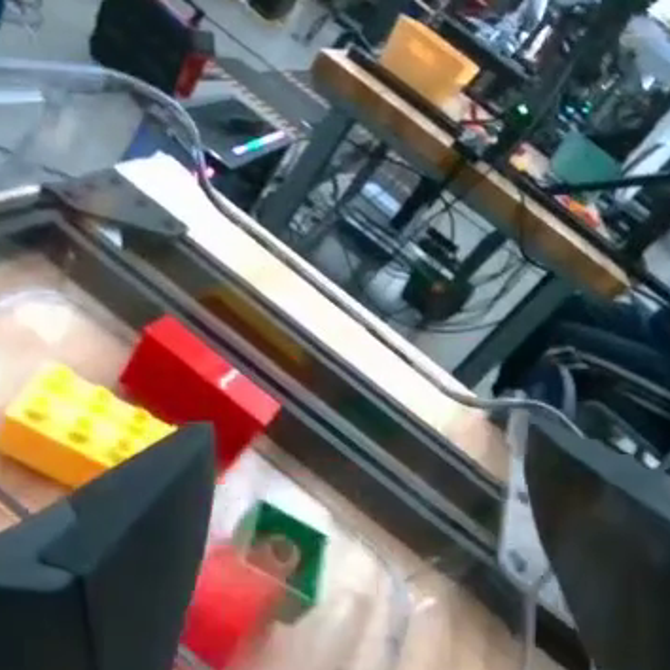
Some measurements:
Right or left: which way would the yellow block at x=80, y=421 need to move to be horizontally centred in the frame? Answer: right
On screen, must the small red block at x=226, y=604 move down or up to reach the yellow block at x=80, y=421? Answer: up
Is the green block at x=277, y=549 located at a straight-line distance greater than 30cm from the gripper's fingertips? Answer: no
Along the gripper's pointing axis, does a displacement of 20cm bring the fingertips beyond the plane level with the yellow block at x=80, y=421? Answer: yes
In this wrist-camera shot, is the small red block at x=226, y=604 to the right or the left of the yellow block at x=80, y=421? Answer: right
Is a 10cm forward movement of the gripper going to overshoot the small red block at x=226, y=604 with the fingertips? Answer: yes
